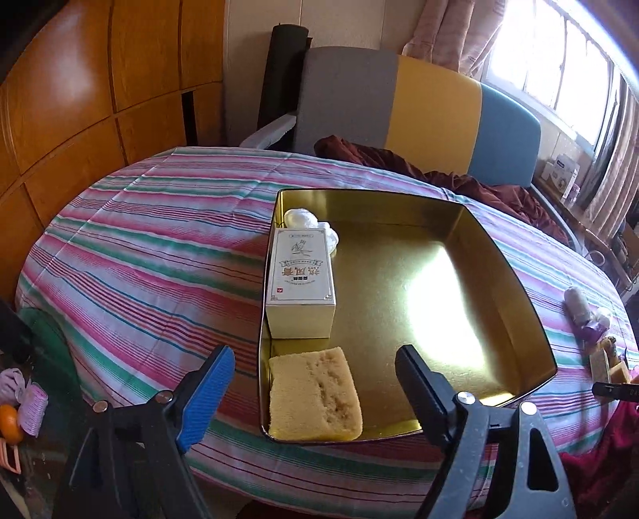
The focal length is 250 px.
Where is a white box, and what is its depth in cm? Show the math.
Pixel: (300, 290)
Edges: (268, 283), (333, 283)
Apparent size = 333 - 268 = 65 px
Physical size ~ 5.0 cm
Depth = focal length * physical size / apparent size = 250 * 5.0 / 65 = 19.2 cm
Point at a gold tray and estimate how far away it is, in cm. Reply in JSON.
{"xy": [420, 274], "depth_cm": 27.8}
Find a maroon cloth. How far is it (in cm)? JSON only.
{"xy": [513, 201], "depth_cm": 53.0}
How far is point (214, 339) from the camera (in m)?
0.21
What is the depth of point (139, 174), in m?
0.45
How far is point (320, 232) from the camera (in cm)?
23.5
